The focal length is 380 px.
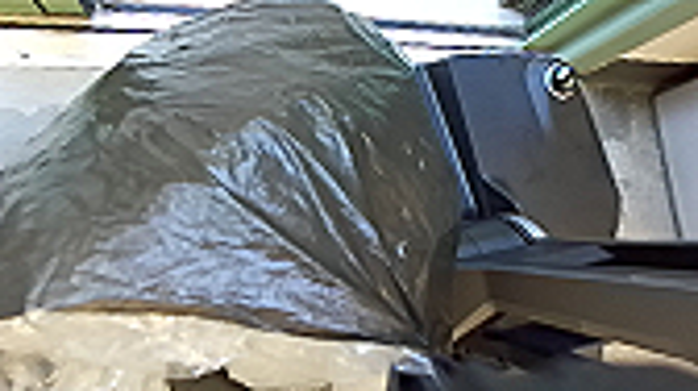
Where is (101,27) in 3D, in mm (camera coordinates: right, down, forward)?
(-477, -326, 726)

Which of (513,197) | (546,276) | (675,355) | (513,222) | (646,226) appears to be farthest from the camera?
(646,226)

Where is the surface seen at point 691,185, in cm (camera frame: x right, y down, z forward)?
(96.7, -3.1, 106.1)

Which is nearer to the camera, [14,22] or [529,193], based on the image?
[529,193]

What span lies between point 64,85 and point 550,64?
33.34 inches

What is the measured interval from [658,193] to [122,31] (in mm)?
1385

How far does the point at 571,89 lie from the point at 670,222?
76.7cm

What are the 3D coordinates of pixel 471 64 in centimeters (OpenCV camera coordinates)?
(18.2, -19.6, 56.0)

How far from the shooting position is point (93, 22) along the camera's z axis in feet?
2.375

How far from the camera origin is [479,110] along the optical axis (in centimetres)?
54.2

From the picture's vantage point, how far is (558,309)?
0.715 feet

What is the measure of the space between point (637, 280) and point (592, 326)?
0.038 metres

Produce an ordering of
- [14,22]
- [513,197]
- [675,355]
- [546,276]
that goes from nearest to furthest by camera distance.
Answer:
[675,355]
[546,276]
[513,197]
[14,22]

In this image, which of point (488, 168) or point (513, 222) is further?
point (488, 168)

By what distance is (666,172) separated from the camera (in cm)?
107.6

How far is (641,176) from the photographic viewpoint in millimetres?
1044

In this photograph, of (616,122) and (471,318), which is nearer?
(471,318)

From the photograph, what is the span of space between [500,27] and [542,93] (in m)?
0.458

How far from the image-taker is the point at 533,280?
22.8 centimetres

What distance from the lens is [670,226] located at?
1.049 metres

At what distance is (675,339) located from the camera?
16.9 centimetres

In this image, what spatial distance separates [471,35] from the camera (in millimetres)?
913

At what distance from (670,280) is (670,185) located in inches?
46.79
